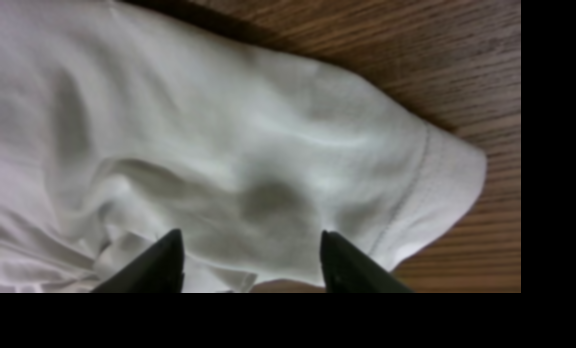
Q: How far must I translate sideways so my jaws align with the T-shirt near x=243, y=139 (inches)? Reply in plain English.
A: Probably 0.2 inches left.
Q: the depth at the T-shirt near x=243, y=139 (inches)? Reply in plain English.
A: It's about 3.9 inches away.
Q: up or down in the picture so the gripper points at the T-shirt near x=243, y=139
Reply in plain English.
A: Up from the camera's view.
